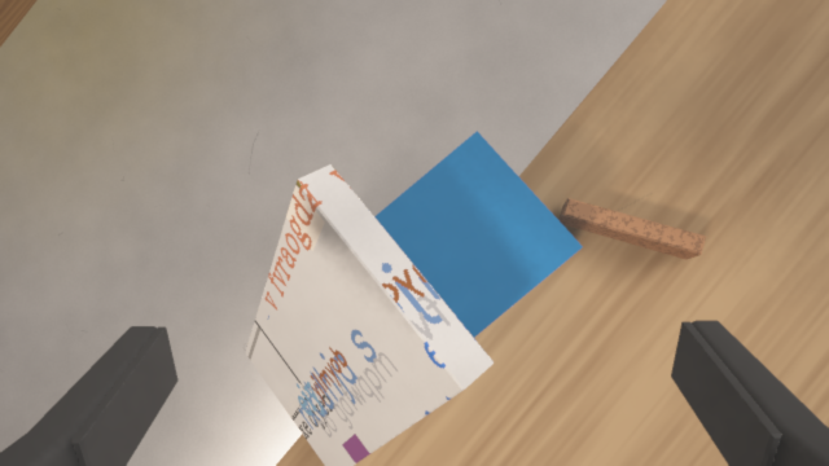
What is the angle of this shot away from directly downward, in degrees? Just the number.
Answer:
12
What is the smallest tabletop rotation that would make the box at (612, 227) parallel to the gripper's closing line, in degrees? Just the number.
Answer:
19
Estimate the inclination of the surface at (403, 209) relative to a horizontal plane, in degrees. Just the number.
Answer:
0
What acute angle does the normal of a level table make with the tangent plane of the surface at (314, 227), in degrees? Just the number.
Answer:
36
